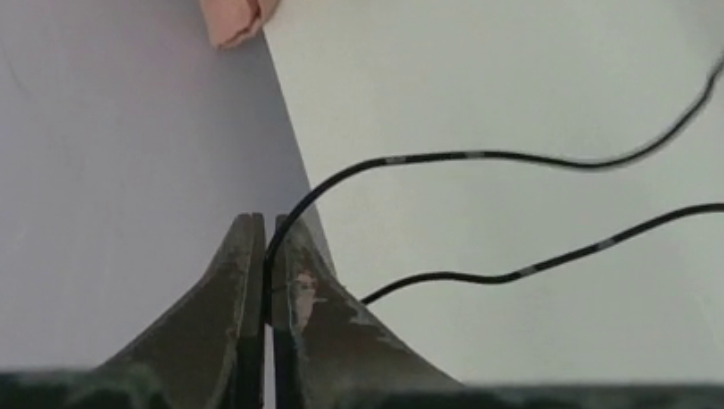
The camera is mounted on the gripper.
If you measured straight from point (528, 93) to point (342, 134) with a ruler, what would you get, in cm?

12.0 cm

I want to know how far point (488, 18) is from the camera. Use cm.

33.8 cm

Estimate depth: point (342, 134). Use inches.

16.4 in

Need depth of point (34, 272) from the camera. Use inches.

14.4 in

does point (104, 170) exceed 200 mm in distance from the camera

yes

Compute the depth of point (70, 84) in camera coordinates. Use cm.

41.6 cm

